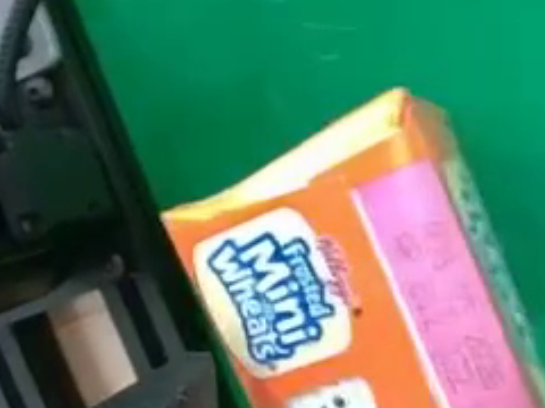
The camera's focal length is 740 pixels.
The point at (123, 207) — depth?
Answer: 22.7 centimetres, roughly.
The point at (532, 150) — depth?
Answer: 21.0 centimetres, roughly.
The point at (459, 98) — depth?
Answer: 21.3 centimetres, roughly.
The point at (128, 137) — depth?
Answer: 23.7 centimetres, roughly.
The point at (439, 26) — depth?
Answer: 21.2 centimetres, roughly.
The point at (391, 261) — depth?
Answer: 9.5 centimetres, roughly.
